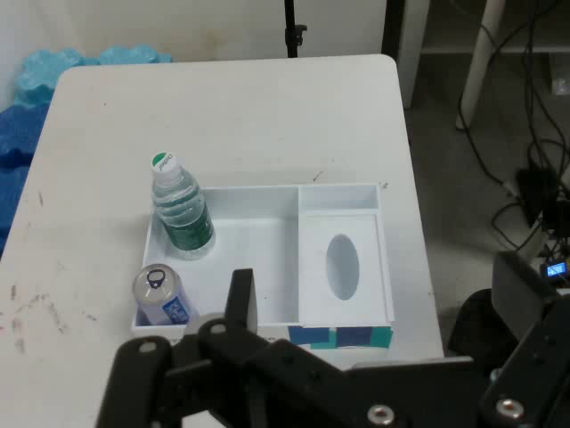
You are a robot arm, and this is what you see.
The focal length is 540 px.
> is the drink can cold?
Can't tell its temperature from a photo.
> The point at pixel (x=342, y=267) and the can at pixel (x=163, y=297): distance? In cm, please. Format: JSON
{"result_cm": 21.2}
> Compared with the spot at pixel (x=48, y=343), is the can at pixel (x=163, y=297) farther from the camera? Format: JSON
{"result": false}
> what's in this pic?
A white table with a divided white box on it holding a clear bottle with a green label and a silver and blue can, with a black gripper in the foreground.
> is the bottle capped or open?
It's capped.
